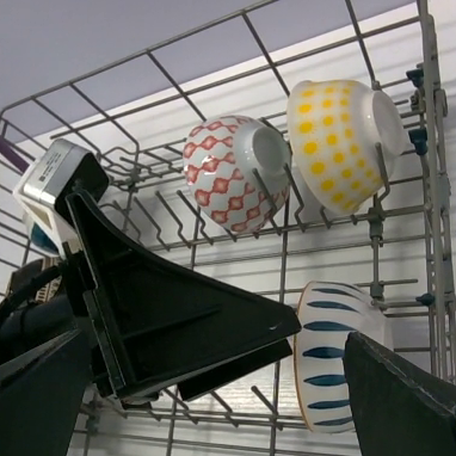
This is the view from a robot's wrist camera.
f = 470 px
depth reading for the red-patterned bowl: 17 inches
the red-patterned bowl measured width: 4 inches
